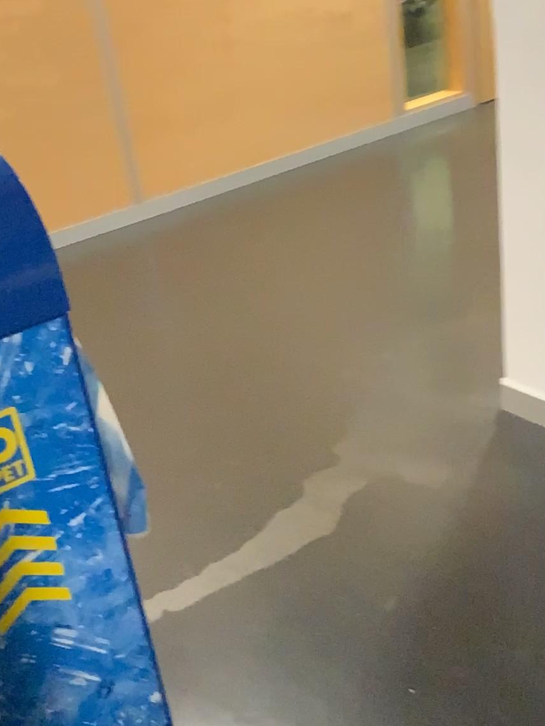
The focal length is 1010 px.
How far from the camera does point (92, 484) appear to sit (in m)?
1.65

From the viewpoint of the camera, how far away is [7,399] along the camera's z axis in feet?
4.92

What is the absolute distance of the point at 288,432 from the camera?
9.17 feet

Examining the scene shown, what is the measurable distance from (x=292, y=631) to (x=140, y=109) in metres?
3.26

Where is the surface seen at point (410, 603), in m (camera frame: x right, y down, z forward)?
(0.29, 0.50, 2.08)

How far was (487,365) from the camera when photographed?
3.01 meters

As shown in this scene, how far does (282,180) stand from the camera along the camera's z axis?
5.03 metres

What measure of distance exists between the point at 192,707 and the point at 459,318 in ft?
5.94

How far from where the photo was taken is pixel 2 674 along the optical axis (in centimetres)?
164

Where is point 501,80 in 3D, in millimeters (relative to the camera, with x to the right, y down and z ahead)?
(519, -640, 2337)

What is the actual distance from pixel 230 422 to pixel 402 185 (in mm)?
2172

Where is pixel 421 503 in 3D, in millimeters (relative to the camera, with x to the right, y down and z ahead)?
(353, 335, 2407)

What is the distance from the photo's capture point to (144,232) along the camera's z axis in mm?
4557

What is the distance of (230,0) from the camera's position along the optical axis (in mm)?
4900

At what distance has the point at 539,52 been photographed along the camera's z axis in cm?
222
